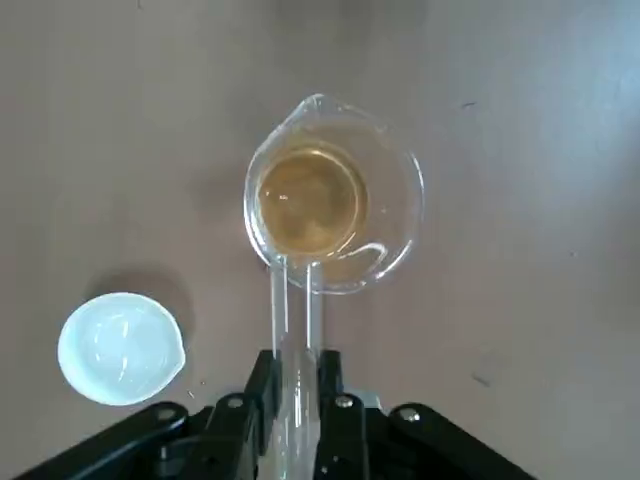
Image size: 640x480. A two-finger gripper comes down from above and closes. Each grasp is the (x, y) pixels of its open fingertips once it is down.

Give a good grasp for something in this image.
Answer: [[66, 297], [189, 379]]

